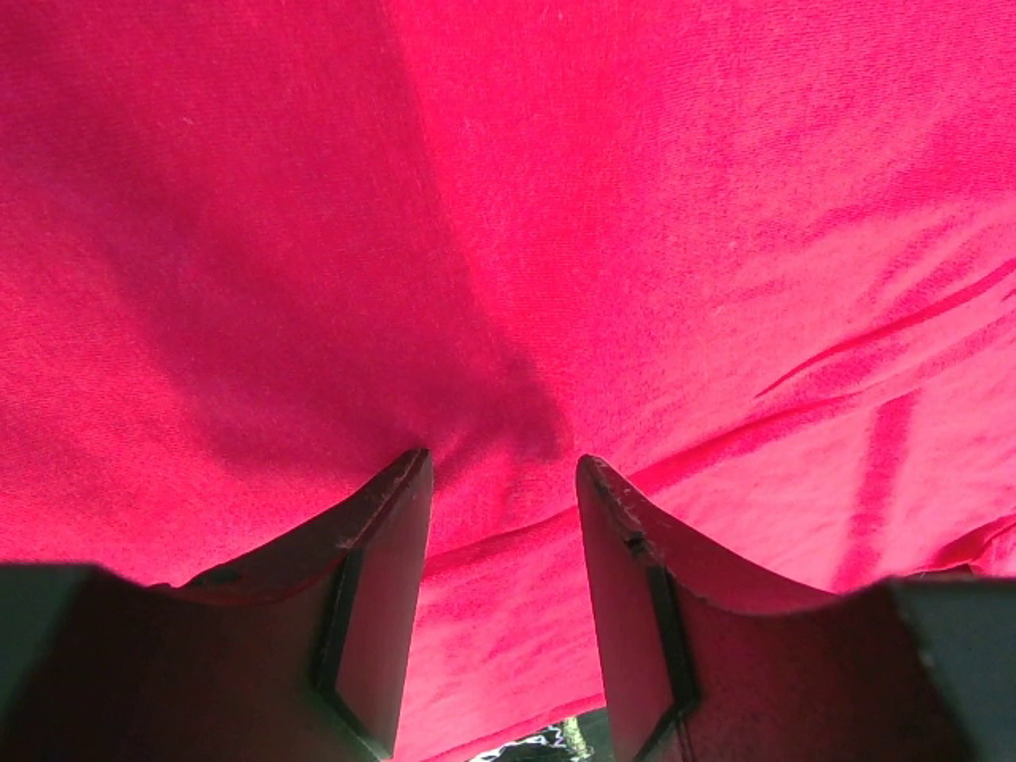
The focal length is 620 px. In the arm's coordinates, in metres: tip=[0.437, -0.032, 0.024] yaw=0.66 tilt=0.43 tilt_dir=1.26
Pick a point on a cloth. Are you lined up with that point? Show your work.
Cloth: pixel (692, 242)
Going straight down, the gripper lands at: (488, 440)
Offset right in the picture ≈ 0.048 m
Offset up in the picture ≈ 0.047 m
Picture right, in the arm's axes = (cos(yaw), sin(yaw)) = (cos(0.66), sin(0.66)) = (0.790, 0.613)
Picture up, in the arm's axes = (-sin(yaw), cos(yaw)) = (-0.613, 0.790)
Move = offset right × picture right + offset up × picture up = 0.048 × (0.790, 0.613) + 0.047 × (-0.613, 0.790) = (0.009, 0.067) m
Target = tip + move = (0.437, -0.032) + (0.009, 0.067) = (0.446, 0.035) m
Length of the move = √(0.009² + 0.067²) = 0.068 m
Lined up (within 0.02 m)? 0.068 ≥ 0.02, so no
